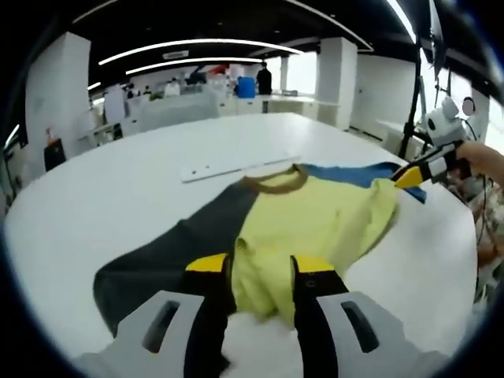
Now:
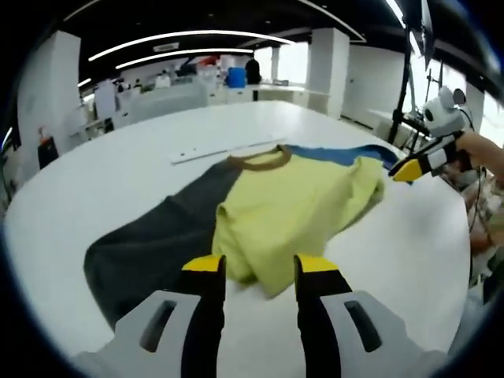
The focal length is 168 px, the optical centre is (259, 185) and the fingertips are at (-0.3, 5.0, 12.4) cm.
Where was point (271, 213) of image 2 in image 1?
[290, 243]
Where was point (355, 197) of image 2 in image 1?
[373, 222]
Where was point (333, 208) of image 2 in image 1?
[353, 236]
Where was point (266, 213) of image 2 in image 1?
[286, 242]
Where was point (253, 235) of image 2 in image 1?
[273, 265]
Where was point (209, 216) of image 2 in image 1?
[224, 245]
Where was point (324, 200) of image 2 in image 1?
[346, 229]
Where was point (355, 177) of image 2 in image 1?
[374, 202]
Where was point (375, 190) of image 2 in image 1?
[392, 213]
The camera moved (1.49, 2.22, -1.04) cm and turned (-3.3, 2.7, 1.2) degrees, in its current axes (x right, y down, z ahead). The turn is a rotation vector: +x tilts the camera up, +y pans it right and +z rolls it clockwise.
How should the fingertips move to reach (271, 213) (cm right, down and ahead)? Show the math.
Same point in image 1: (290, 243)
Lens distortion: too large to triangulate
Estimated depth ≈ 19.7 cm
Right of the camera = (x − centre x) × depth / focal length = (271 − 259) × 19.7 / 168 = 1.4 cm
Down from the camera = (y − centre y) × depth / focal length = (213 − 185) × 19.7 / 168 = 3.3 cm
From the fingertips = (right, down, depth) − fingertips = (1.4, 3.3, 19.7) − (-0.3, 5.0, 12.4) = (1.7, -1.7, 7.3) cm
Between the fingers? no
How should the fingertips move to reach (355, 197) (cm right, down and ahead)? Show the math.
Same point in image 1: (373, 222)
Lens distortion: too large to triangulate
Estimated depth ≈ 22.3 cm
Right of the camera ≈ 14.6 cm
Down from the camera ≈ 1.8 cm
From the fingertips = (right, down, depth) − fingertips = (14.6, 1.8, 22.3) − (-0.3, 5.0, 12.4) = (14.9, -3.2, 9.9) cm
Between the fingers? no
